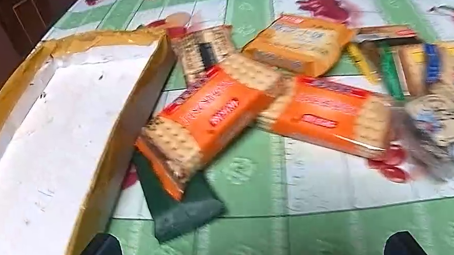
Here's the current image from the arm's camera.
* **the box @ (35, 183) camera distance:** 24 centimeters
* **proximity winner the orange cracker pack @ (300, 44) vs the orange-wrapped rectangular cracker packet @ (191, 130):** the orange-wrapped rectangular cracker packet
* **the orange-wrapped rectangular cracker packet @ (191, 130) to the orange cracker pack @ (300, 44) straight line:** 13 centimeters
